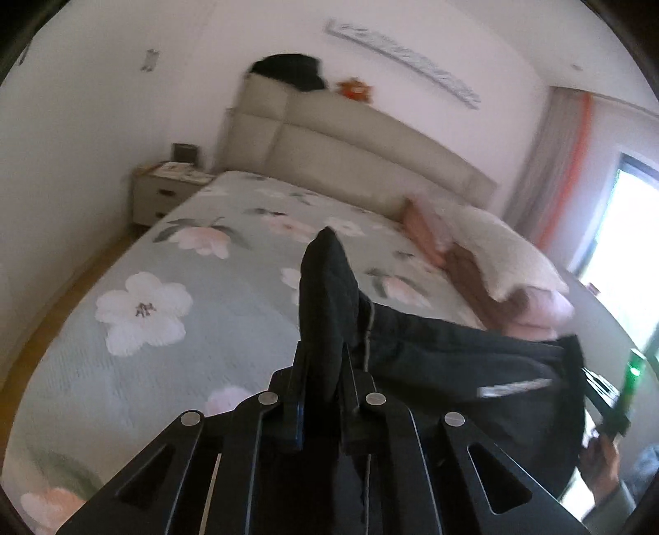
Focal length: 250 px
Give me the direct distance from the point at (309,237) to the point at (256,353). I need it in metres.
Roughly 0.550 m.
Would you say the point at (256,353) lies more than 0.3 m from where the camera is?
yep
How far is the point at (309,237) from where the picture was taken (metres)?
It's about 0.869 m away.
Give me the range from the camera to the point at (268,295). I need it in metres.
0.526 m, roughly.
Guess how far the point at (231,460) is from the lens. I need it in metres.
Looks like 0.048 m.
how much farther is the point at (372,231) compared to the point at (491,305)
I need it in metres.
Something like 0.377 m.
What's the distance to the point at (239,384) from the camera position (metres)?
Somewhere near 0.331 m.
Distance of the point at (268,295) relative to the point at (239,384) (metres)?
Looks like 0.227 m.
